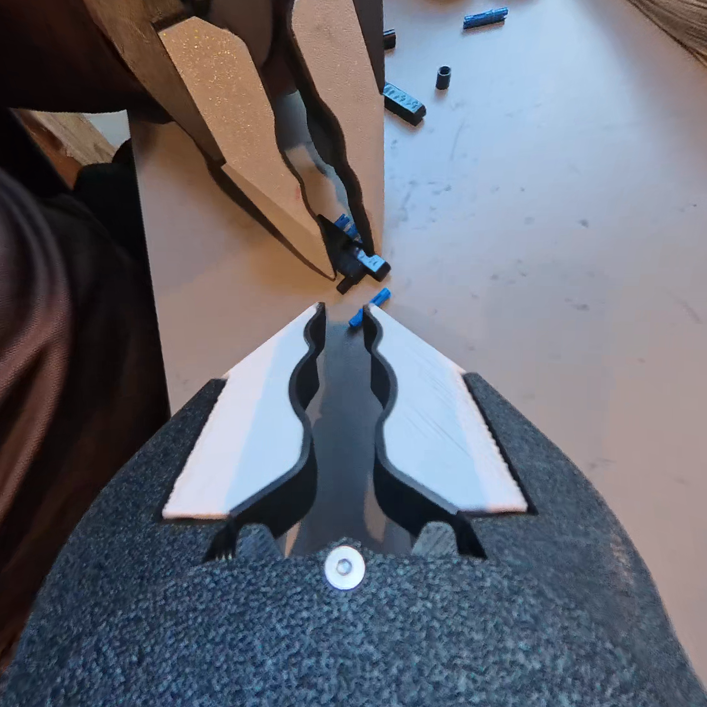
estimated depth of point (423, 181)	17.9 centimeters
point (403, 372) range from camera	9.8 centimeters
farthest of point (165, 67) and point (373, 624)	point (165, 67)
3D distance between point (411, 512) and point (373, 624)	2.7 centimeters
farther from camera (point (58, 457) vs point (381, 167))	point (58, 457)
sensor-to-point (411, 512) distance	7.2 centimeters
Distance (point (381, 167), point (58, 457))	22.2 centimeters
